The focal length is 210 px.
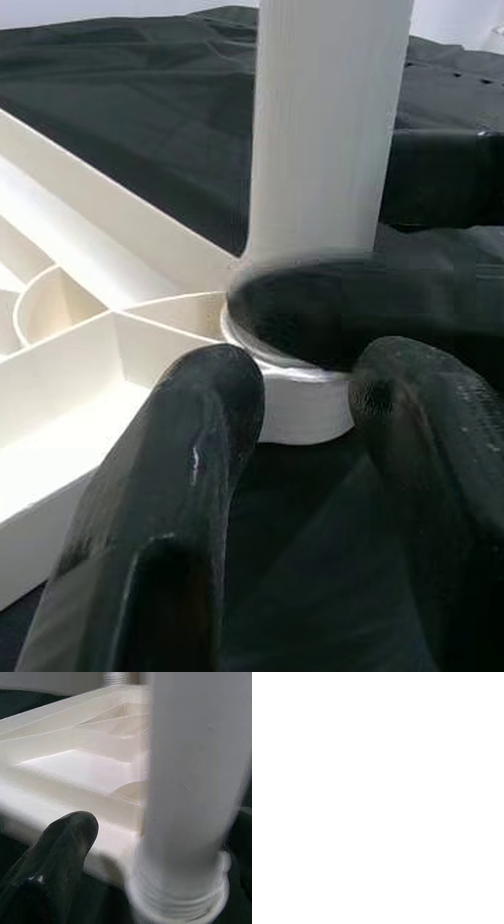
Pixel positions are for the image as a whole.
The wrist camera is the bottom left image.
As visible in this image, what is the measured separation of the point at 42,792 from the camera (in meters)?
0.156

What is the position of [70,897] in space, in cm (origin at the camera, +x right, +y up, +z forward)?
(-1.7, -3.1, 6.8)

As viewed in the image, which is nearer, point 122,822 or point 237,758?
point 237,758

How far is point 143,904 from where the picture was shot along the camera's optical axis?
0.278ft

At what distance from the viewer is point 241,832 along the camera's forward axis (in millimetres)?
75

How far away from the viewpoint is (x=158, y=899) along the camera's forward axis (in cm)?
8.2

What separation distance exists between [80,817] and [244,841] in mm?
63

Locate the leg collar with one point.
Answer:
(182, 892)

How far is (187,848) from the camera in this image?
0.072 metres

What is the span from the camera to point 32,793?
0.156 m

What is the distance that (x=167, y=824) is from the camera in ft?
0.233

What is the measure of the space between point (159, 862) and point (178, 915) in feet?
0.071

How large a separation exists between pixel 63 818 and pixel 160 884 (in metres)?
0.046

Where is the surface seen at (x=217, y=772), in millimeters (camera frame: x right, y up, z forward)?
(26, 7, 59)

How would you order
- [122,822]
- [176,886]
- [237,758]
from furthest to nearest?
[122,822], [176,886], [237,758]

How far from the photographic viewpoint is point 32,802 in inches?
5.81

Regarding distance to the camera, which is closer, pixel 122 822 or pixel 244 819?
pixel 244 819
